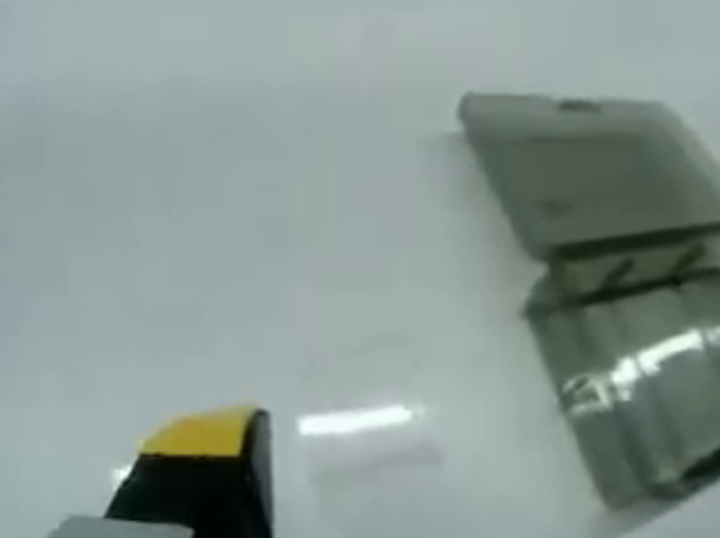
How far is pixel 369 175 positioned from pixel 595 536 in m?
0.21

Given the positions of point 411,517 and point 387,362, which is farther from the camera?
point 387,362

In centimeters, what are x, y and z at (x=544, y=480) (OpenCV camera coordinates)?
(7.3, 9.4, 20.4)

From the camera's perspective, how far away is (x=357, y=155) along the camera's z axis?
0.959ft

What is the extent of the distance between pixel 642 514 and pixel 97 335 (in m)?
0.26

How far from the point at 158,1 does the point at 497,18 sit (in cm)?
28.6

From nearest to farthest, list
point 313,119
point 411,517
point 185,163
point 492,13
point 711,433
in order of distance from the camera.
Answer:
point 411,517
point 711,433
point 185,163
point 313,119
point 492,13

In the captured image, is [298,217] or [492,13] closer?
[298,217]

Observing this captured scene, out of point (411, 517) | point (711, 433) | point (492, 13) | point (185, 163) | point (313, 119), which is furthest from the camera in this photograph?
point (492, 13)

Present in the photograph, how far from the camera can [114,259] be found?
0.787 ft

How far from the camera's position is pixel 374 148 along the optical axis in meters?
0.30

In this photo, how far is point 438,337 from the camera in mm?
238

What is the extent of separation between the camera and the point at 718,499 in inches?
7.72

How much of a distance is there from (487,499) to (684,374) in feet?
0.42

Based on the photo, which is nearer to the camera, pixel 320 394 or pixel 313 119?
pixel 320 394

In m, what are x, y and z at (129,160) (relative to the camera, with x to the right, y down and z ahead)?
(-0.134, -0.054, 0.272)

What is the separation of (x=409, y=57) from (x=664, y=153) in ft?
0.63

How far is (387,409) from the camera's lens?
0.716ft

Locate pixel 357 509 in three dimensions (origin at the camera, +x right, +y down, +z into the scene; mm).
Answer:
(-7, 96, 194)

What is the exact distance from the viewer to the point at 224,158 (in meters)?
0.28

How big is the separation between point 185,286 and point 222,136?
0.10 metres

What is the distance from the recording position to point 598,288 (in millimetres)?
248

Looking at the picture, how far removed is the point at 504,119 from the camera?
29.1 centimetres
